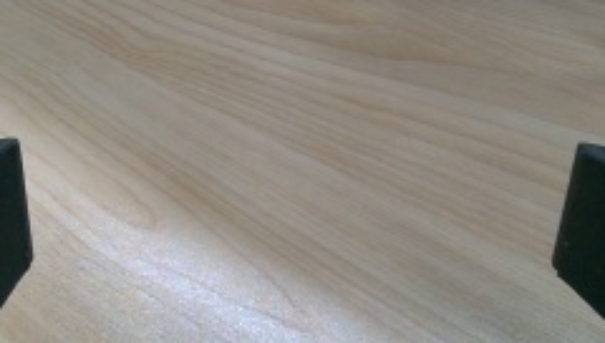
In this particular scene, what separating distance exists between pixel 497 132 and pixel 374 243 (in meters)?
0.061

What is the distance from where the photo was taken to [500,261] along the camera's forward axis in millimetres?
139

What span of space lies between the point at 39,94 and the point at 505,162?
0.447 ft

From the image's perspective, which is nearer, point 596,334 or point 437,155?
point 596,334

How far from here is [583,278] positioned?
87mm

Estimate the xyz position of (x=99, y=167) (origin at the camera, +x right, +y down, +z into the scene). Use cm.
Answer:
(-5.3, -0.1, 13.8)

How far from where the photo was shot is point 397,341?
0.394 ft

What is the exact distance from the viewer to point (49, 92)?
15.4 centimetres

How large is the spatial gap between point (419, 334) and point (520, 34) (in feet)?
0.452

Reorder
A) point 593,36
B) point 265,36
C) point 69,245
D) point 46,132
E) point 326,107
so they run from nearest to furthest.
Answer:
point 69,245 → point 46,132 → point 326,107 → point 265,36 → point 593,36

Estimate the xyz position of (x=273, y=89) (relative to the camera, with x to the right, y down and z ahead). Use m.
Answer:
(-0.009, -0.026, 0.170)

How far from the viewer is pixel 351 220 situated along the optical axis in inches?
5.49

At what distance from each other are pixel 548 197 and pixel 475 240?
2.9 centimetres

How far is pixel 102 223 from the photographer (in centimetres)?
12.7

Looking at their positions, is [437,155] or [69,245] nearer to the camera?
[69,245]

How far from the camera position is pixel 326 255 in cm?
13.1

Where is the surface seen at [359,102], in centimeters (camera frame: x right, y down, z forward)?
(1.7, -2.2, 17.1)

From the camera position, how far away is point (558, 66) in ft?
0.660

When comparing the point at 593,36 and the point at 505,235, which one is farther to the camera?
the point at 593,36

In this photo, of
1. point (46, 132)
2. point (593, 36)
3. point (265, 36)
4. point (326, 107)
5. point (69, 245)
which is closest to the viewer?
point (69, 245)

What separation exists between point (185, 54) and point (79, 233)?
75 millimetres

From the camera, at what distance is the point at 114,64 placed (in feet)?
0.548

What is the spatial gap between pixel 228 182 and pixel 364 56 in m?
0.075
